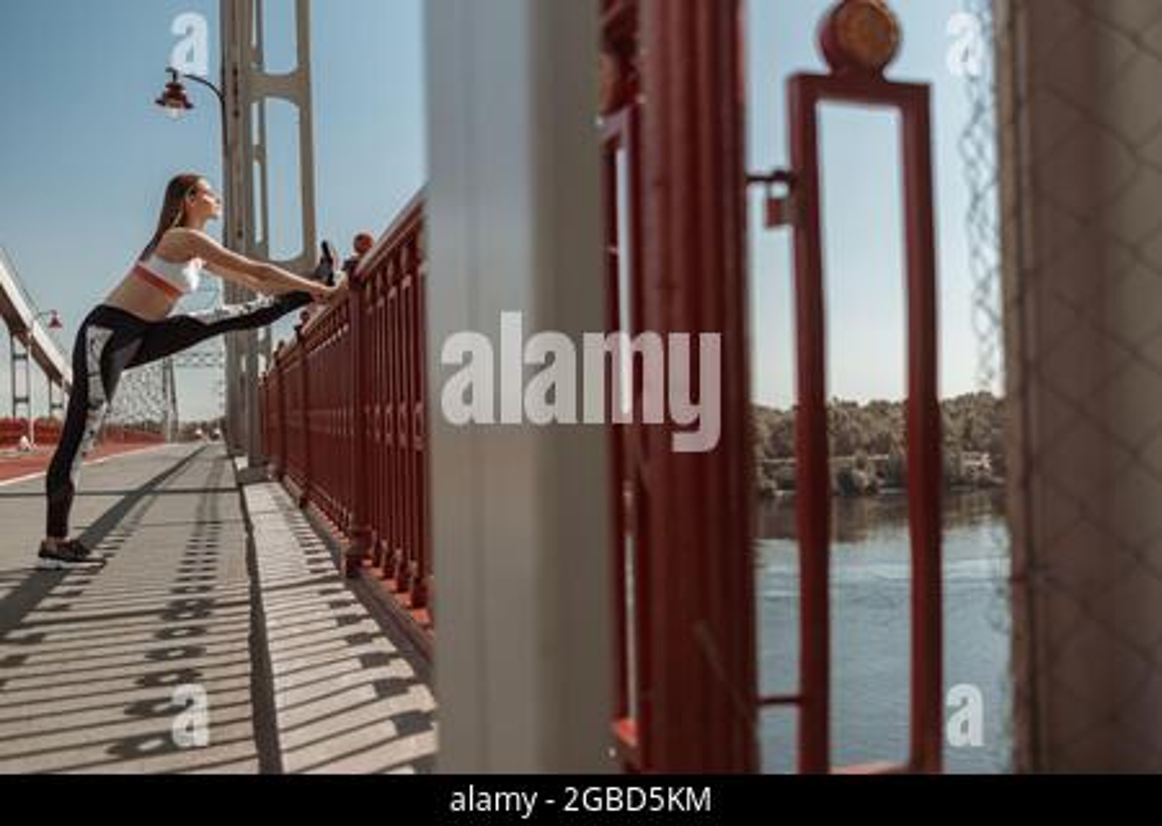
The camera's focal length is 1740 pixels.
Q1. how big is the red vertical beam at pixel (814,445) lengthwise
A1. 0.91 m.

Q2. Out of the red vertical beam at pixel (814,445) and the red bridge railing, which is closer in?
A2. The red vertical beam.

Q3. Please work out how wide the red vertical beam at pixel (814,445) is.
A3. 0.03 m.

